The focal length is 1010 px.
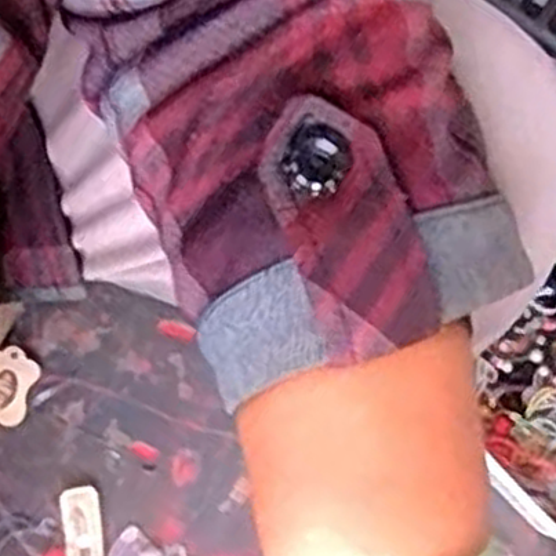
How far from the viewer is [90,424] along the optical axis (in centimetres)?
78.4

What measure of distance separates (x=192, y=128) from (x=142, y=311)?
540 millimetres

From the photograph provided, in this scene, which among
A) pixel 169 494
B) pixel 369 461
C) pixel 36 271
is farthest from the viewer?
pixel 169 494

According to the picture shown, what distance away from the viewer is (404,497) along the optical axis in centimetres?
25.5

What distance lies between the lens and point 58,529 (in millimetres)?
753

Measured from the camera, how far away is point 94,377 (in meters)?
0.79

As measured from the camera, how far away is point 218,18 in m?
0.28

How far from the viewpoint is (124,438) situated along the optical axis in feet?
2.56

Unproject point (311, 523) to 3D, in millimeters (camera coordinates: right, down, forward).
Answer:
(8, 63, 259)

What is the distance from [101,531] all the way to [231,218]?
533 mm

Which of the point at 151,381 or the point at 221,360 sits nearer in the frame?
the point at 221,360

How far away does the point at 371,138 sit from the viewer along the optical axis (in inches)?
10.62

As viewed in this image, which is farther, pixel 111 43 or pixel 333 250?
pixel 111 43

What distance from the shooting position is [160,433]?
0.79 meters

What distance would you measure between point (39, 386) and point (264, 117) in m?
0.55

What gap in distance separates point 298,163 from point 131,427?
0.55 m

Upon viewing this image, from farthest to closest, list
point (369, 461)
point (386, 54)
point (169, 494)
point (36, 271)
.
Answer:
point (169, 494) → point (36, 271) → point (386, 54) → point (369, 461)

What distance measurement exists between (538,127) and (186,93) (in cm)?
13.7

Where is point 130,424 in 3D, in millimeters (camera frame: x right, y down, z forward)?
(-116, 114, 784)

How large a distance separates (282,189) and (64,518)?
0.56m

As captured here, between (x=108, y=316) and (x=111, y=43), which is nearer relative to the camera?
(x=111, y=43)

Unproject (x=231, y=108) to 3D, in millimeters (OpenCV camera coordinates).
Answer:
(-13, -47, 280)

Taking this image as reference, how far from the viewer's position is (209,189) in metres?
0.28
